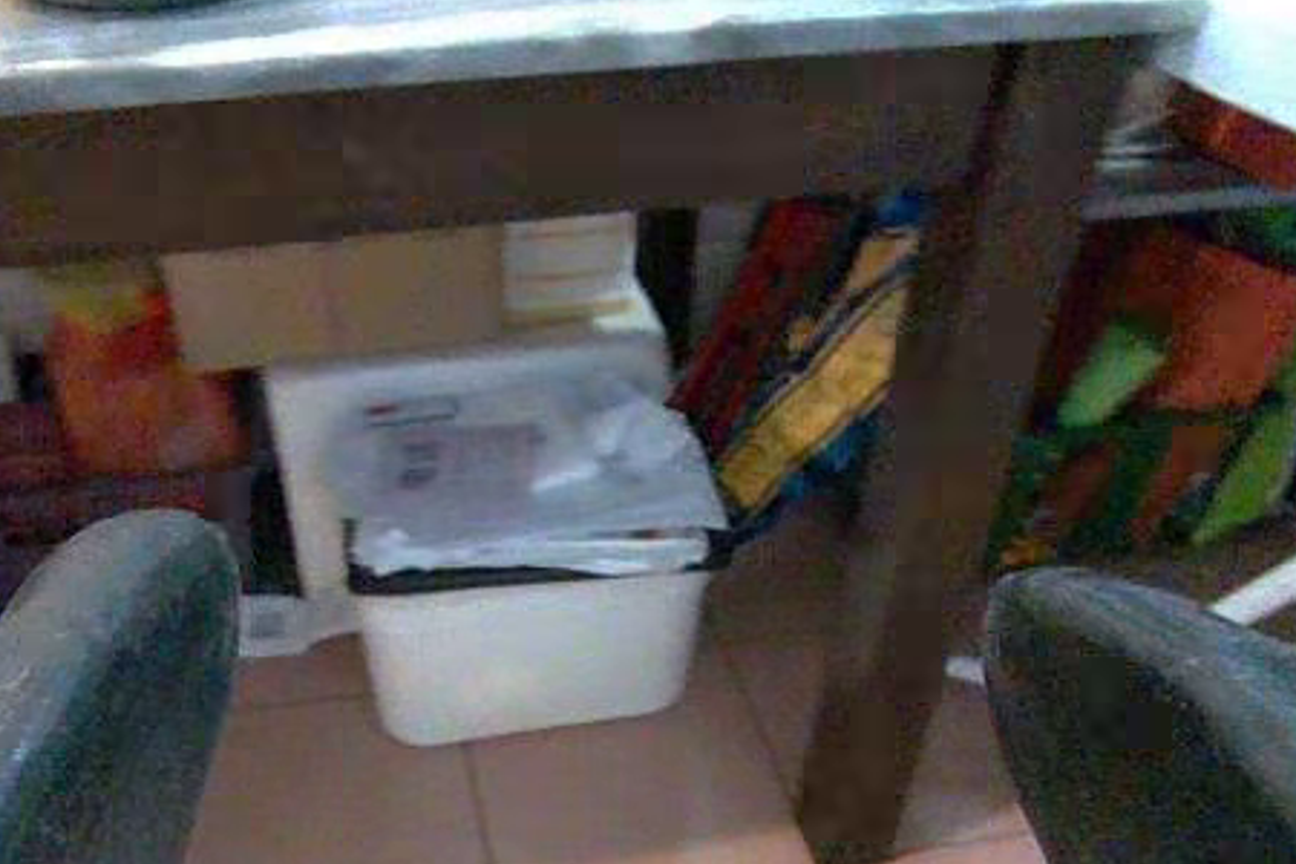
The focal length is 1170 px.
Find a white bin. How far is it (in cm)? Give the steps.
Location: (568, 649)
Edges: (370, 658), (689, 658)
Span in the image = 689 − 370 = 319 px
Real span ≈ 28.9 cm
Distance from the camera = focal length × real span ÷ span in the image = 1170 × 28.9 ÷ 319 = 106.0 cm
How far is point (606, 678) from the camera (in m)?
1.06
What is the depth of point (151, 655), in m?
0.08
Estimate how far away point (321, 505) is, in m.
1.13
